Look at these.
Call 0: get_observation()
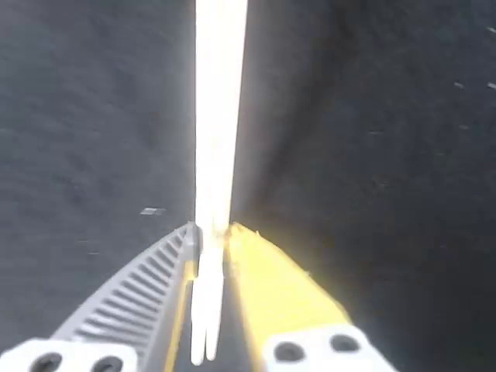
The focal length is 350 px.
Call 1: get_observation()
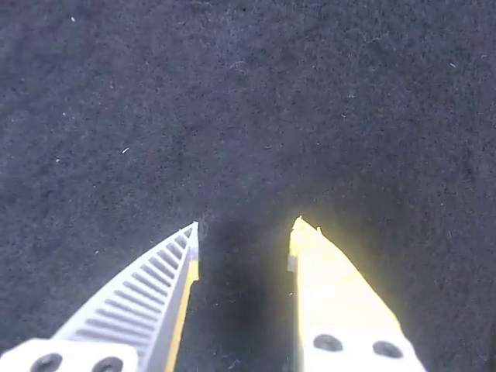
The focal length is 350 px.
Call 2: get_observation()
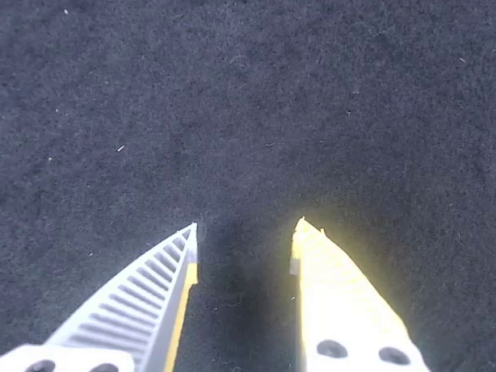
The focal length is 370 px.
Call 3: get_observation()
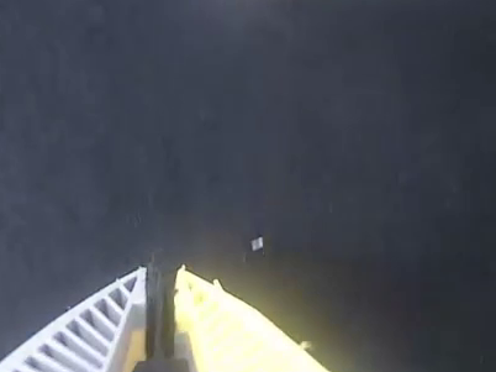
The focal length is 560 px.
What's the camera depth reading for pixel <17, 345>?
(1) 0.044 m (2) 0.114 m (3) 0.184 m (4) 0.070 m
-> 3
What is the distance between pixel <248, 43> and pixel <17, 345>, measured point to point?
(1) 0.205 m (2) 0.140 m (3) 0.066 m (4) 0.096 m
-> 2
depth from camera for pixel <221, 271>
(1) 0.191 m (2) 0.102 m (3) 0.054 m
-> 1
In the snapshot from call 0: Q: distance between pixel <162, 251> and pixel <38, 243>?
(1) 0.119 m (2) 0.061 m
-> 1
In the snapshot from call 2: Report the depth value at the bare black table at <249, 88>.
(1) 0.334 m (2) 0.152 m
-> 2
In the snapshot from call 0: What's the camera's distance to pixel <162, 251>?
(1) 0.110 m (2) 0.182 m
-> 1
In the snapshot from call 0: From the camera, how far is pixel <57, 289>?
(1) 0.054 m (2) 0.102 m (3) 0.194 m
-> 3
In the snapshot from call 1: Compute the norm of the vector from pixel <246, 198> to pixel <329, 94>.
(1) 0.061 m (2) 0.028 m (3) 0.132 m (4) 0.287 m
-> 1
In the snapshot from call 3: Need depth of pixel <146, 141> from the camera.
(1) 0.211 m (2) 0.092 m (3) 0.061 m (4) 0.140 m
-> 1
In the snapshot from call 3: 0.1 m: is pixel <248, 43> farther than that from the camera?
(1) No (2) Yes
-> 2
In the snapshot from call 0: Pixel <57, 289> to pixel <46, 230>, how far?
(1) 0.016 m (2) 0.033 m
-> 2
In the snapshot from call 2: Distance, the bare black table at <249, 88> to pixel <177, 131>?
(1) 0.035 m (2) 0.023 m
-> 1
